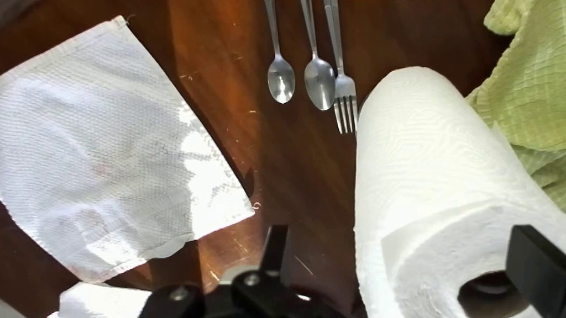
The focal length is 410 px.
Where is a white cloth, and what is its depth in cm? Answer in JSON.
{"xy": [97, 158], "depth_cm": 49.0}
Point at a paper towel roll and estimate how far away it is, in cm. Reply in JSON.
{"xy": [447, 190], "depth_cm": 22.6}
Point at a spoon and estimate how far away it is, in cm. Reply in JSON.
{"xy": [281, 75], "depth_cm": 43.7}
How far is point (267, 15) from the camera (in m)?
0.420
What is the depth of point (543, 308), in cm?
13.6
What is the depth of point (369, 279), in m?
0.246
